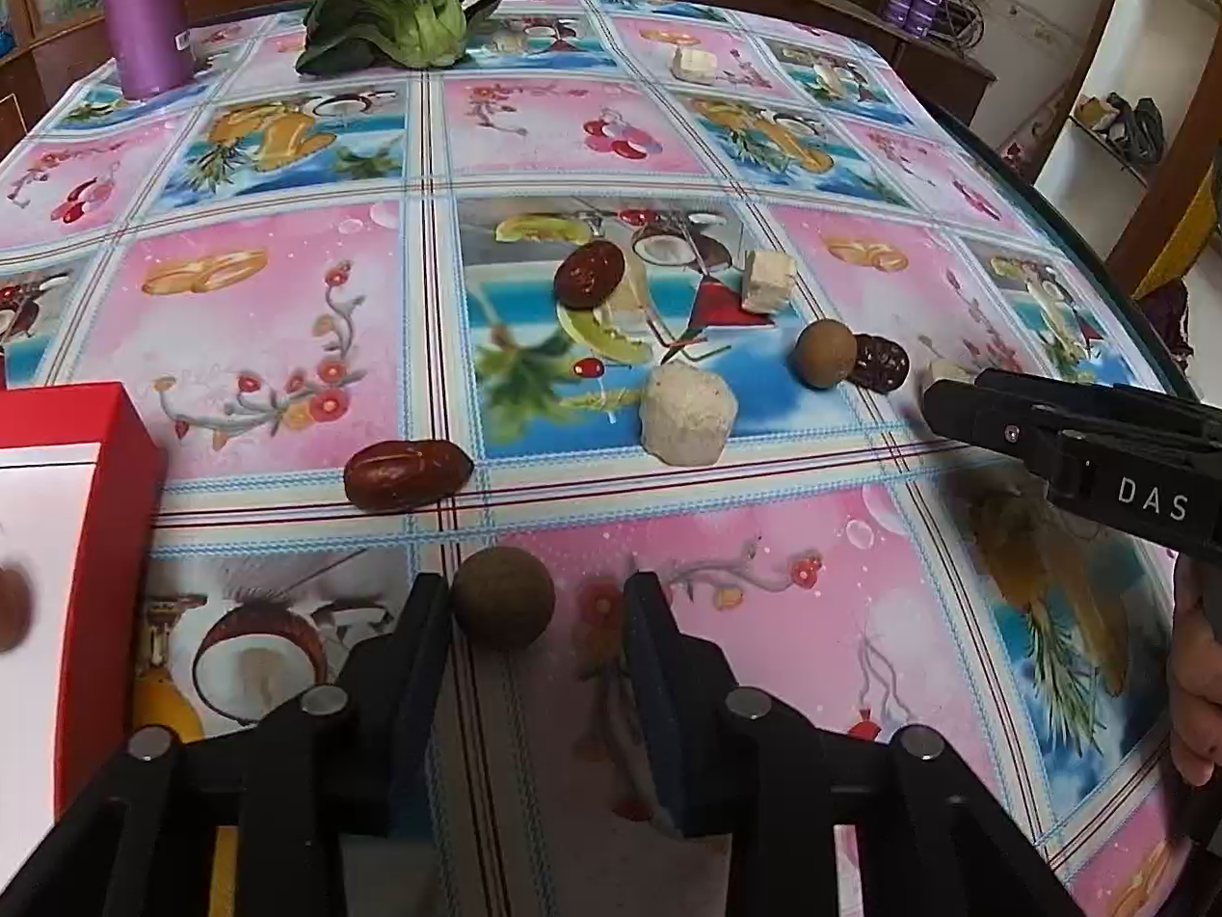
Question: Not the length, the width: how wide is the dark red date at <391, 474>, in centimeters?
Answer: 1.7 centimeters

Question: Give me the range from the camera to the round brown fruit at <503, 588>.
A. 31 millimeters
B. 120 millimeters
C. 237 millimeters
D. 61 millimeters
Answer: B

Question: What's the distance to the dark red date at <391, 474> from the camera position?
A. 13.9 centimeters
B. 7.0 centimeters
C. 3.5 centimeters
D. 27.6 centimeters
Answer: A

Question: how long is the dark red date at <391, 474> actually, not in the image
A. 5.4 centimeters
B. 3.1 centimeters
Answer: B

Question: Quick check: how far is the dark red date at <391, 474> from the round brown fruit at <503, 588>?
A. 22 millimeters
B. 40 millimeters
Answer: B

